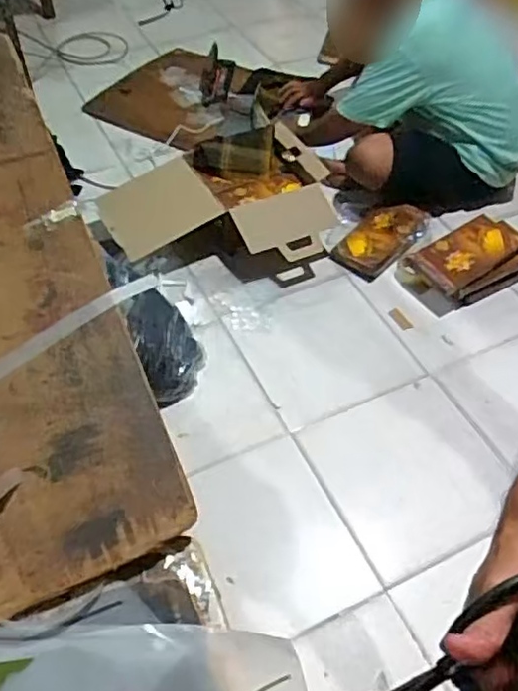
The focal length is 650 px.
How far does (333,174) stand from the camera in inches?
77.53

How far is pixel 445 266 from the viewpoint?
68.27 inches

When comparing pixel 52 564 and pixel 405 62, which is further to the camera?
pixel 405 62

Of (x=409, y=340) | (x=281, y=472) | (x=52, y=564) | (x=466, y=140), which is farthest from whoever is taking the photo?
(x=466, y=140)

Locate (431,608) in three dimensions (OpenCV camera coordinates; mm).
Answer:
(329, 502, 1264)

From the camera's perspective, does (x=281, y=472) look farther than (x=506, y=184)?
No

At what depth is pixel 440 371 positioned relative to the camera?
1.656 metres

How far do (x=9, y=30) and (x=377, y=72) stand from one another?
129.2cm

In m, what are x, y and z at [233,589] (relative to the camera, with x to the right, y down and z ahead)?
(-0.050, 0.480, 1.296)

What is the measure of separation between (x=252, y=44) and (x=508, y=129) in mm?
1214

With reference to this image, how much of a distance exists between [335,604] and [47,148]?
983 mm

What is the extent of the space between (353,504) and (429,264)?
27.55 inches

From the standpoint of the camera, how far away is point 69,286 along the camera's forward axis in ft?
2.312

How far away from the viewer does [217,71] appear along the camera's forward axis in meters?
2.449

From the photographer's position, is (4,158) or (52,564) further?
(4,158)

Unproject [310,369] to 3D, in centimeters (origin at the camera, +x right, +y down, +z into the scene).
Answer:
(13.0, 6.0, 165.4)

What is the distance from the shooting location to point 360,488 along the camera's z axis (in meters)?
1.467

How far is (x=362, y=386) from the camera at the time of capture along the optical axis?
1618mm

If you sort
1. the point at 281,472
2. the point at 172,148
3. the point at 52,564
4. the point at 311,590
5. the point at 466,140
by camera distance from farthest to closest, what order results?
1. the point at 172,148
2. the point at 466,140
3. the point at 281,472
4. the point at 311,590
5. the point at 52,564

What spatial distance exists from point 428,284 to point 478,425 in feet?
1.509

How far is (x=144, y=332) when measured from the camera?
1.510m

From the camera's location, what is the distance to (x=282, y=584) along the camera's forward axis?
1.307m

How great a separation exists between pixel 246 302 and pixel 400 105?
29.15 inches
